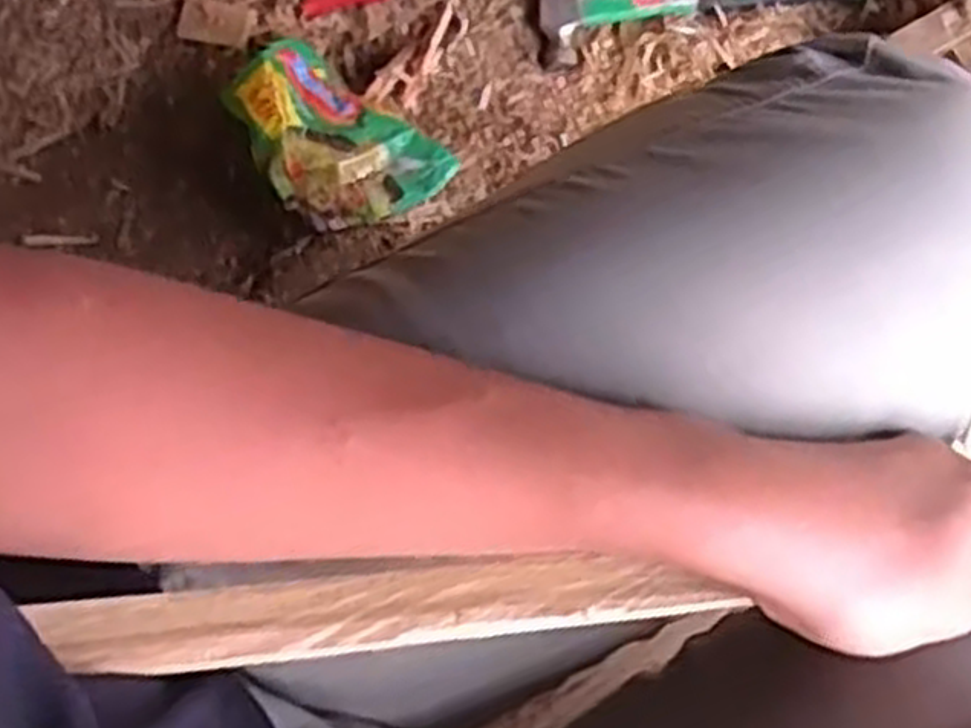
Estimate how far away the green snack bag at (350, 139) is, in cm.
80.3
